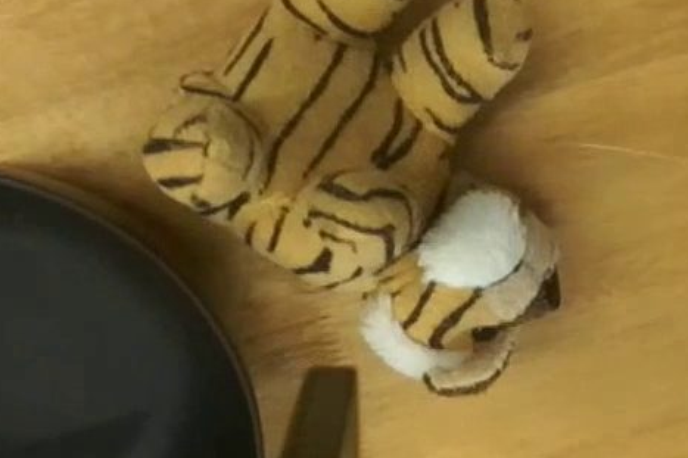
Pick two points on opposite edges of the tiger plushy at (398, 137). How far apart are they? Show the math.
Physical size ~ 10.5 cm
Opposite edges: (252, 25), (556, 259)
Size in the image = sqrt((556 - 252)**2 + (259 - 25)**2) = 384 px
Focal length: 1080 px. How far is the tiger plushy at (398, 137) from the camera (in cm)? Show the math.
Depth = focal length * physical size / size in the image = 1080 * 10.5 / 384 = 29.5 cm
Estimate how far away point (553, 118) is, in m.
0.345
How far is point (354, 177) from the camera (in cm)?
25.9
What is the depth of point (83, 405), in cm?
36.0
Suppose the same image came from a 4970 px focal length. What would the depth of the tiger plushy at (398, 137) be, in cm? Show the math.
Depth = focal length * physical size / size in the image = 4970 * 10.5 / 384 = 135.9 cm
